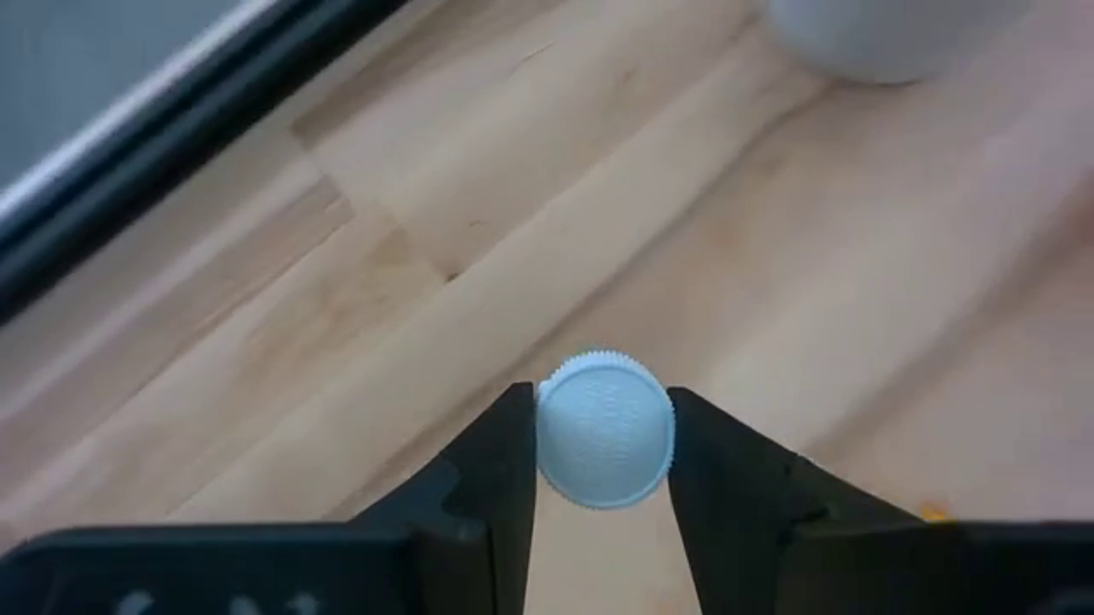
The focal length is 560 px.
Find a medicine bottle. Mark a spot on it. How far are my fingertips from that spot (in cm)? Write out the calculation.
Where the fingertips would meet: at (603, 409), depth: about 11.0 cm
Medicine bottle: at (602, 429), depth: about 9.5 cm
Forward = object depth - fingertip depth = 9.5 - 11.0 = -1.5 cm
Right of the fingertips: about -0.1 cm
Down from the fingertips: about 0.1 cm
Straight-line distance = sqrt(forward^2 + right^2 + down^2) = sqrt((-1.5)^2 + (-0.1)^2 + 0.1^2) = 1.5 cm
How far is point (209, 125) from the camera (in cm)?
19.8
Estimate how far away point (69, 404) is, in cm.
20.6
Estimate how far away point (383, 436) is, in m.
0.205
